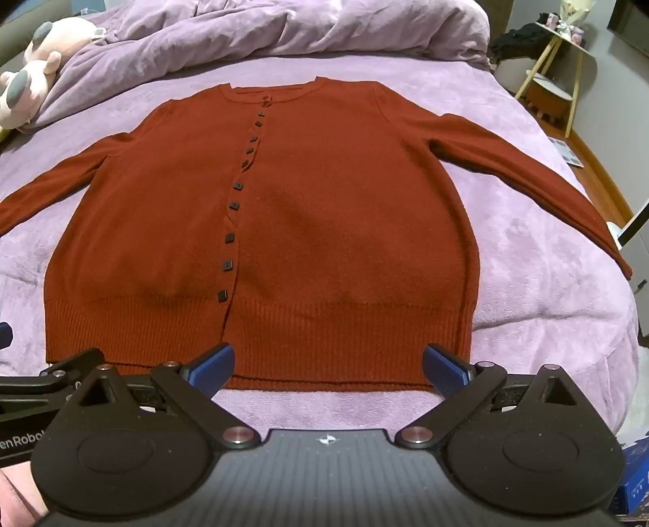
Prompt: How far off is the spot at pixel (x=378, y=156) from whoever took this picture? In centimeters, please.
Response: about 34.1 centimeters

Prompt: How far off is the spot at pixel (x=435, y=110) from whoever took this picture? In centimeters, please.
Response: about 43.9 centimeters

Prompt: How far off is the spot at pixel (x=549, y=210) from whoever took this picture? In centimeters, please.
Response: about 30.6 centimeters

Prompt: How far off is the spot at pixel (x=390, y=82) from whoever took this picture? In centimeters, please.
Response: about 48.7 centimeters

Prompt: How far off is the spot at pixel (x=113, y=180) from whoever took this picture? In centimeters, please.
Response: about 32.1 centimeters

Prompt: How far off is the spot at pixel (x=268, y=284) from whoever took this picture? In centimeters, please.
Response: about 25.2 centimeters

